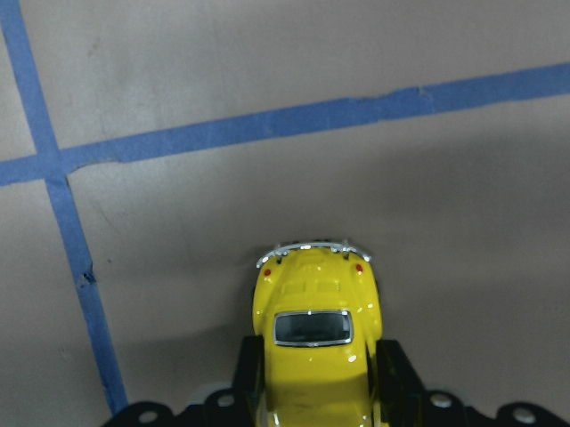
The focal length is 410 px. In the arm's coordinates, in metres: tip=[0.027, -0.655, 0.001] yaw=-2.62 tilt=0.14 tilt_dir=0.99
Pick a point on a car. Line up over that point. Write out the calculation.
Car: pixel (317, 318)
Spot straight below the gripper: (320, 352)
Offset right in the image ~ 0.002 m
Offset up in the image ~ 0.029 m
Image right, in the arm's axes = (cos(yaw), sin(yaw)) = (cos(-2.62), sin(-2.62)) = (-0.867, -0.498)
Image up, in the arm's axes = (-sin(yaw), cos(yaw)) = (0.498, -0.867)
Move = offset right * image right + offset up * image up = 0.002 * (-0.867, -0.498) + 0.029 * (0.498, -0.867) = (0.013, -0.026) m
New position = tip + move = (0.027, -0.655) + (0.013, -0.026) = (0.040, -0.681) m
Distance to move = sqrt(0.013**2 + (-0.026)**2) = 0.029 m
Lined up before the move (within 0.02 m)? 0.029 >= 0.02, so no
